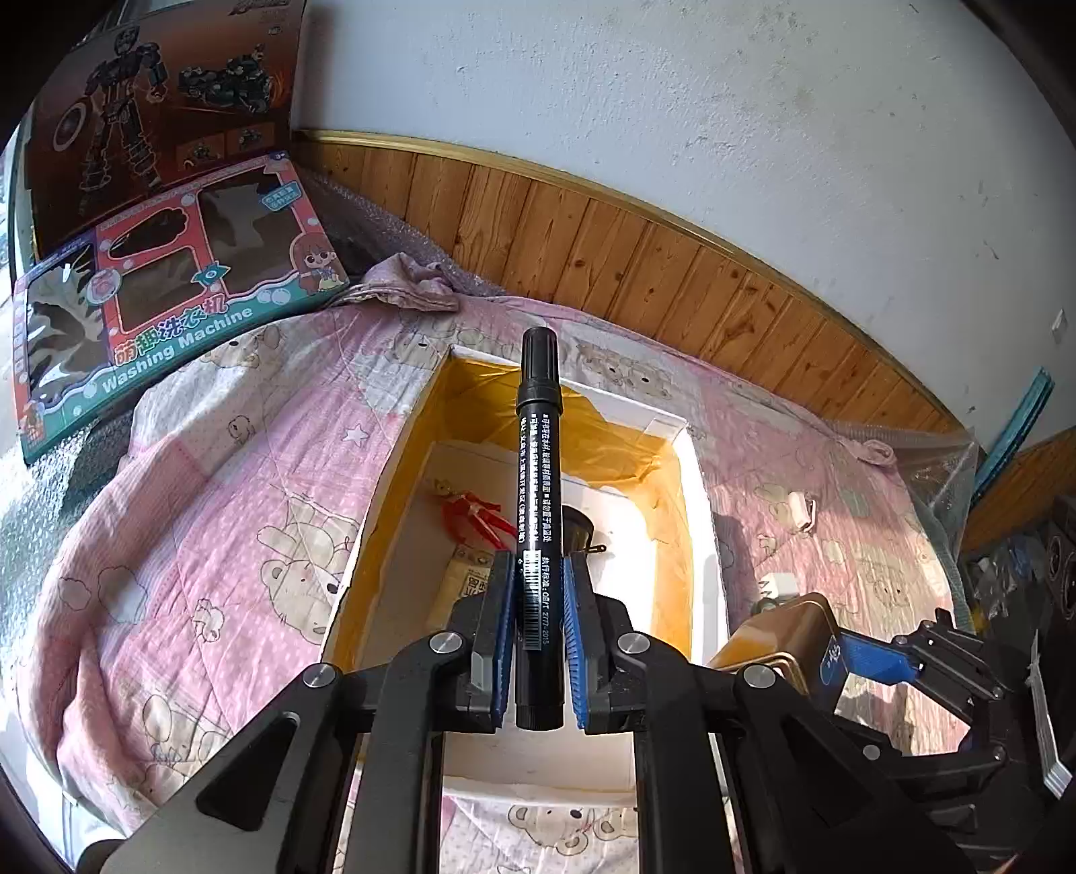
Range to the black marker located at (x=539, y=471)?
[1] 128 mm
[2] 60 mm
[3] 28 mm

1

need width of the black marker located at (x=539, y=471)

13 mm

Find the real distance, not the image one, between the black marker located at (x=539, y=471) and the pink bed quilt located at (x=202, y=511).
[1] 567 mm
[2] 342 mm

2

